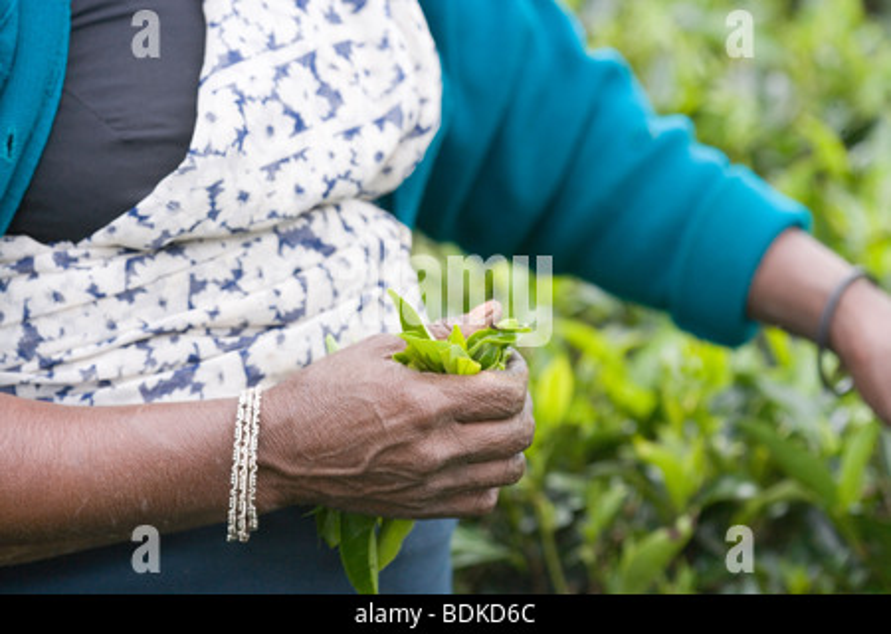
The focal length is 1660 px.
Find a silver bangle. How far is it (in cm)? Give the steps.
Location: (244, 468)
Opposite edges: (240, 539), (250, 389)
Apparent size = √((250 − 240)² + (539 − 389)²) = 150 px
True size ≈ 6.3 cm
Distance = focal length × true size / apparent size = 1660 × 6.3 / 150 = 69.7 cm
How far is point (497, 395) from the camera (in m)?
0.69
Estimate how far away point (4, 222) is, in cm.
69.5
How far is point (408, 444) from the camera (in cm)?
68.9
